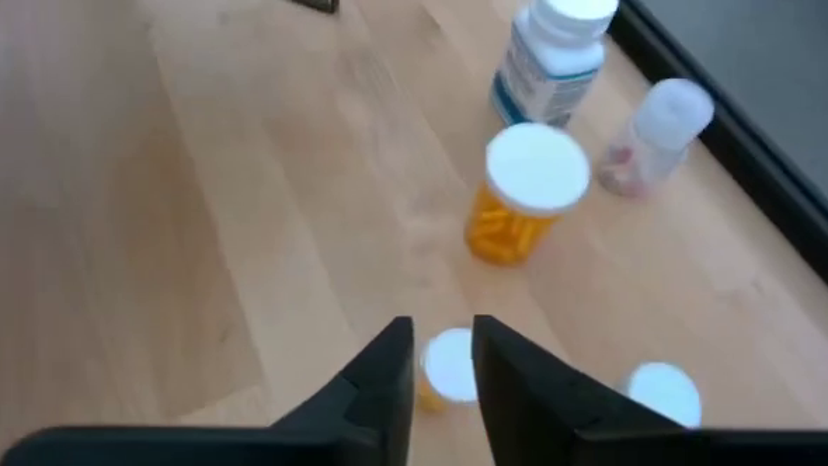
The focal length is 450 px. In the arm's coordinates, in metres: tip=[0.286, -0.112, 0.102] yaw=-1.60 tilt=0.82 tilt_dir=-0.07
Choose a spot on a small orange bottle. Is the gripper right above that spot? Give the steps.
Small orange bottle: at (446, 371)
Where the gripper would land: (421, 375)
Error right in the picture ≈ 0.009 m
Error up in the picture ≈ 0.002 m
Picture right, in the arm's axes = (cos(yaw), sin(yaw)) = (cos(-1.60), sin(-1.60)) = (-0.029, -1.000)
Picture up, in the arm's axes = (-sin(yaw), cos(yaw)) = (1.000, -0.029)
Move = error right * picture right + error up * picture up = 0.009 * (-0.029, -1.000) + 0.002 * (1.000, -0.029) = (0.002, -0.009) m
New position = tip + move = (0.286, -0.112) + (0.002, -0.009) = (0.288, -0.121) m
Length of the move = sqrt(0.002^2 + (-0.009)^2) = 0.009 m
Lined up (within 0.02 m)? 0.009 < 0.02, so yes
